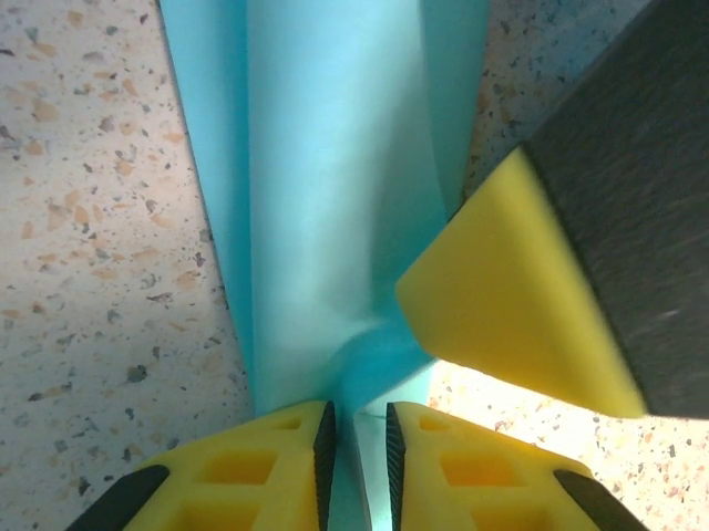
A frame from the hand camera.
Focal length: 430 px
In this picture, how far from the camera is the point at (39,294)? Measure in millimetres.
Approximately 78 mm.
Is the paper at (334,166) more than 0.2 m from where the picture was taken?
No
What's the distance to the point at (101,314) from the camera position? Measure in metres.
Approximately 0.082 m.
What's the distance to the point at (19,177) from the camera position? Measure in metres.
It's roughly 0.077 m from the lens.
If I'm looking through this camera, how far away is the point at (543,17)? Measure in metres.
Roughly 0.112 m.
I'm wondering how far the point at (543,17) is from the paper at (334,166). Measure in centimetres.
That's roughly 7.3 cm.
